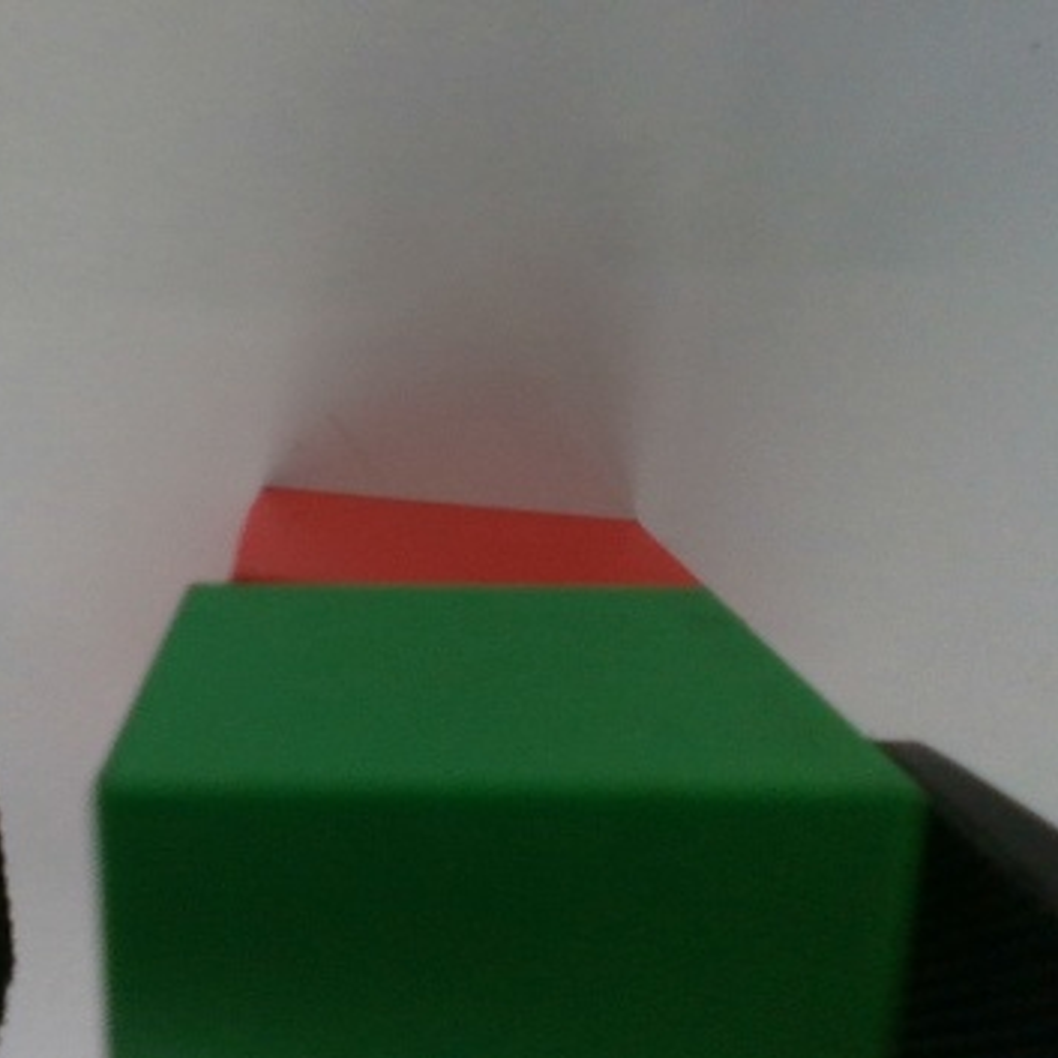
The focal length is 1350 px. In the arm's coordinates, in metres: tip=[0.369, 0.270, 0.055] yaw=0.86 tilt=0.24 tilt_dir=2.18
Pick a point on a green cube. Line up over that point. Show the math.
Green cube: at (505, 810)
Going straight down, the gripper lands at: (432, 912)
Offset right in the picture ≈ 0.002 m
Offset up in the picture ≈ 0.018 m
Picture right, in the arm's axes = (cos(yaw), sin(yaw)) = (cos(0.86), sin(0.86)) = (0.652, 0.758)
Picture up, in the arm's axes = (-sin(yaw), cos(yaw)) = (-0.758, 0.652)
Move = offset right · picture right + offset up · picture up = 0.002 · (0.652, 0.758) + 0.018 · (-0.758, 0.652) = (-0.012, 0.013) m
Goal = tip + move = (0.369, 0.270) + (-0.012, 0.013) = (0.357, 0.283) m
Distance to move = √((-0.012)² + 0.013²) = 0.018 m
Lined up to begin with (within 0.02 m)? 0.018 < 0.02, so yes
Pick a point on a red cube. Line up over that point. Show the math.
Red cube: at (442, 540)
Going straight down, the gripper lands at: (432, 912)
Offset right in the picture ≈ 0.006 m
Offset up in the picture ≈ 0.028 m
Picture right, in the arm's axes = (cos(yaw), sin(yaw)) = (cos(0.86), sin(0.86)) = (0.652, 0.758)
Picture up, in the arm's axes = (-sin(yaw), cos(yaw)) = (-0.758, 0.652)
Move = offset right · picture right + offset up · picture up = 0.006 · (0.652, 0.758) + 0.028 · (-0.758, 0.652) = (-0.017, 0.023) m
Goal = tip + move = (0.369, 0.270) + (-0.017, 0.023) = (0.352, 0.293) m
Distance to move = √((-0.017)² + 0.023²) = 0.029 m
Lined up to begin with (within 0.02 m)? 0.029 ≥ 0.02, so no
